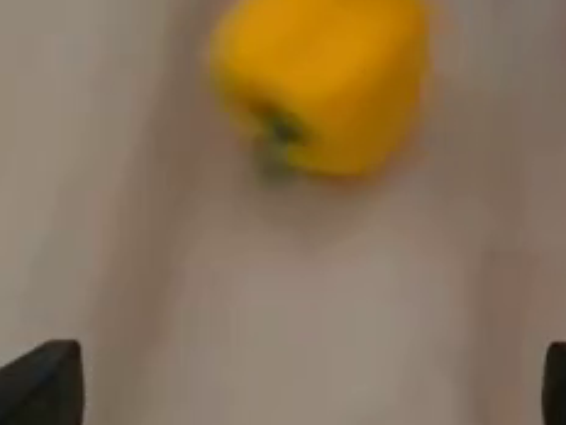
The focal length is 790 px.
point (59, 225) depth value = 12 inches.
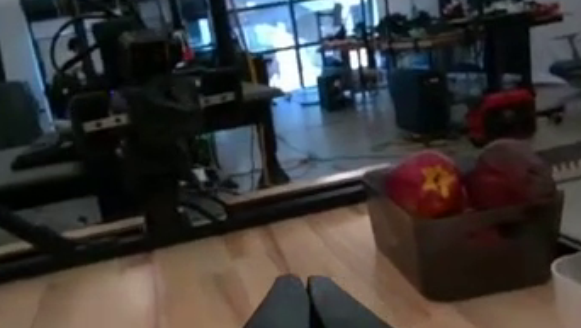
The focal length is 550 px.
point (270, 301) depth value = 4 inches.
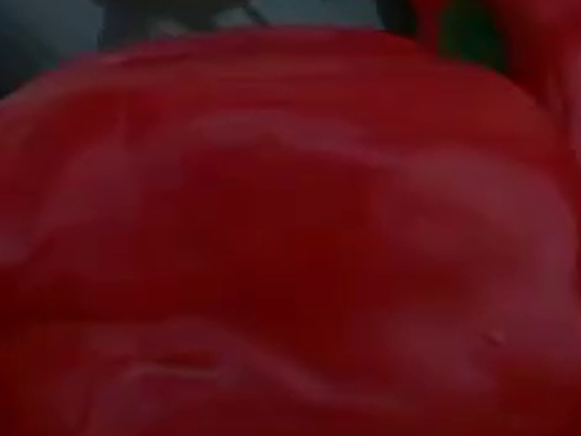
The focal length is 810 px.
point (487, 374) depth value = 3 inches.
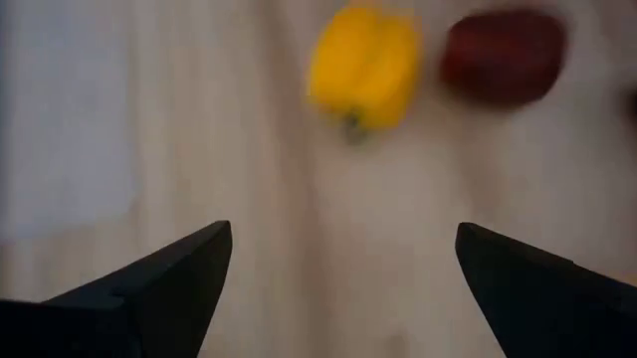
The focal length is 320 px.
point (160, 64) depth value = 11 inches.
